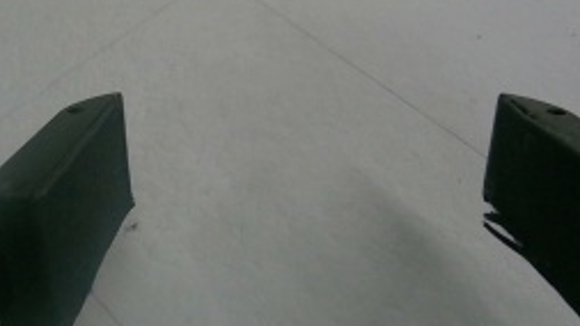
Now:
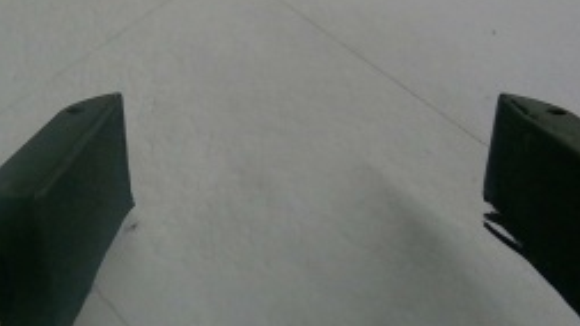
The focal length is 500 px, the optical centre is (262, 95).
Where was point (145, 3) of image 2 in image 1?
[138, 13]
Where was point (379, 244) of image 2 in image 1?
[367, 245]
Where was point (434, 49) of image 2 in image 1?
[421, 54]
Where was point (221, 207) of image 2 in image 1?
[212, 211]
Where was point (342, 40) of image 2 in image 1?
[331, 46]
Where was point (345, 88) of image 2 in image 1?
[333, 93]
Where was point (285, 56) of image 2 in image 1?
[275, 62]
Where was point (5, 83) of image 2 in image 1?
[1, 92]
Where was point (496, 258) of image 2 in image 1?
[481, 257]
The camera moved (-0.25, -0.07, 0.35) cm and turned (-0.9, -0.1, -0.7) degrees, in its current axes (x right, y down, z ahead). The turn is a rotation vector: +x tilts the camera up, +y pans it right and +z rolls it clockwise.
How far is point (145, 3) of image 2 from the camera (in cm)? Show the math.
Match in image 1: (138, 13)
Lens distortion: small
With the camera's turn undone = (138, 13) rotated by (0.9, 0.1, 0.7) degrees = (140, 3)
Disparity in x = 140 - 145 = -5 px, too small to triangulate
Depth by eye ≈ 16.5 cm
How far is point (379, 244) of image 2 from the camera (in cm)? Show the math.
Match in image 1: (367, 245)
Lens distortion: small
With the camera's turn undone = (367, 245) rotated by (0.9, 0.1, 0.7) degrees = (366, 238)
Disparity in x = 366 - 379 = -13 px
Pixels from centre = 366 - 262 = 104 px
Depth = (focal length · move right - pixels from centre · move ahead) / disparity = (500 · (-0.25) - 104 · 0.35) / (-13) = (-125 - 36.4) / (-13) = -161.4 / (-13) = 12.4 cm
